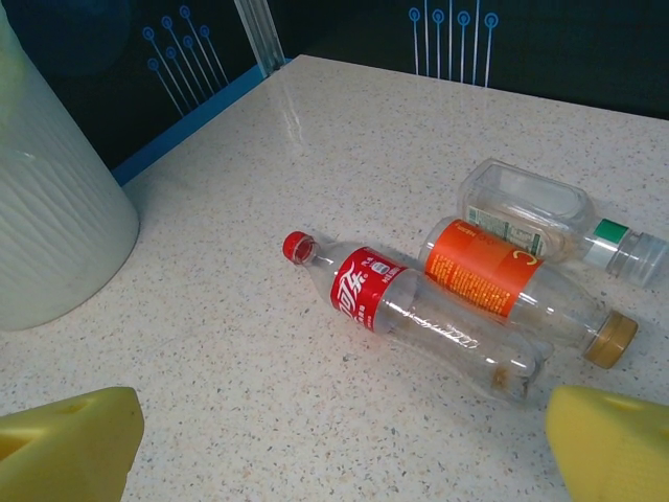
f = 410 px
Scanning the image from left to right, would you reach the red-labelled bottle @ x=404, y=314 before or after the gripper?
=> after
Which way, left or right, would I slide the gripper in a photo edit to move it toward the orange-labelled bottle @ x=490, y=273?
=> right
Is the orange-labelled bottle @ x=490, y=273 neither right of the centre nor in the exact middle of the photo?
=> no
